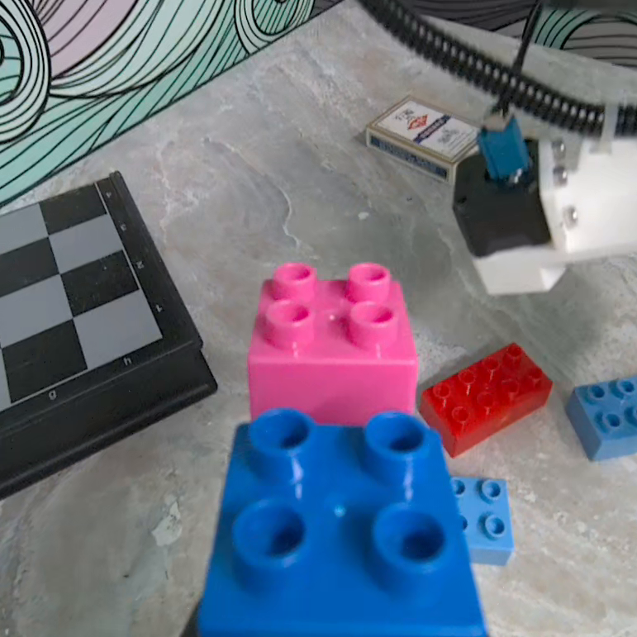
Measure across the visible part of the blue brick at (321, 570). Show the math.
Actual span ~ 3.2 cm
Edges: (209, 567), (471, 575)
Span in pixels = sqrt((471 - 209)**2 + (575 - 567)**2) = 262 px
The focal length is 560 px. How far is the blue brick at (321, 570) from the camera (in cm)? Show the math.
Distance = focal length * actual span / span in pixels = 560 * 3.2 / 262 = 6.8 cm
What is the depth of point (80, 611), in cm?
25.8
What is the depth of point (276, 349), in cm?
9.8
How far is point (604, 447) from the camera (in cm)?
27.6
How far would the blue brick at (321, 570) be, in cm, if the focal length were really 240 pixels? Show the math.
Distance = focal length * actual span / span in pixels = 240 * 3.2 / 262 = 2.9 cm
